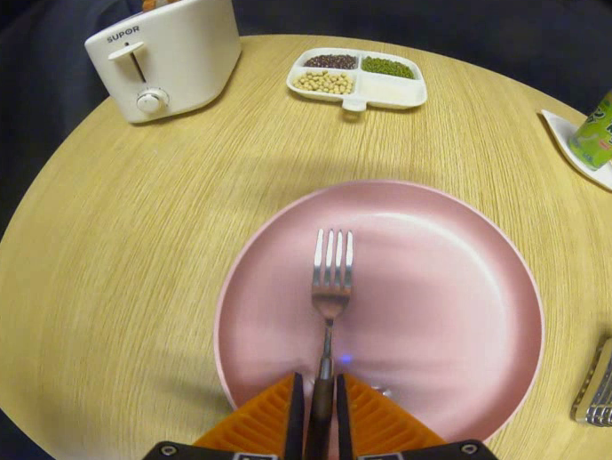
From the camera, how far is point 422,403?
0.459 ft

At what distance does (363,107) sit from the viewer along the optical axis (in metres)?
0.254

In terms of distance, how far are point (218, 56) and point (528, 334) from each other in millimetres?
410

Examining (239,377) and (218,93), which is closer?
(239,377)

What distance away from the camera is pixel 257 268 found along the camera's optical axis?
17.7cm

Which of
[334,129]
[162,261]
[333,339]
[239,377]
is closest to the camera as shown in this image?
[239,377]

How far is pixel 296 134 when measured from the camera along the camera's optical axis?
26.7cm

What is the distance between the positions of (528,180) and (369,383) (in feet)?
0.879

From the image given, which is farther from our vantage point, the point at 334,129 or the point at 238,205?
the point at 334,129

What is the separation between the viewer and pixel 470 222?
0.603 ft

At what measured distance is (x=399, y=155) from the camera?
0.816 feet

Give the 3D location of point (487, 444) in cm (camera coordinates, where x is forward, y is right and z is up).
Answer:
(11.9, 12.9, -17.0)

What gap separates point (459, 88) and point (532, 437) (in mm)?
465

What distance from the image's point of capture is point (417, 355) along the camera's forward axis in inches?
6.21

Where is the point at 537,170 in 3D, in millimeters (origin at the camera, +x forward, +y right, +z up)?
(240, 251, 86)

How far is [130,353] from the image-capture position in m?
0.168

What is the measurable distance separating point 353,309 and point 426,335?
0.053 meters

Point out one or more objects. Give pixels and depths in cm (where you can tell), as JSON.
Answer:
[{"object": "white toaster", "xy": [168, 54]}, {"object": "small white dish", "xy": [608, 178]}, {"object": "fork", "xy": [330, 281], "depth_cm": 18.1}, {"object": "green bottle", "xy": [609, 125]}, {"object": "pink plate", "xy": [448, 286], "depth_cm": 17.8}]
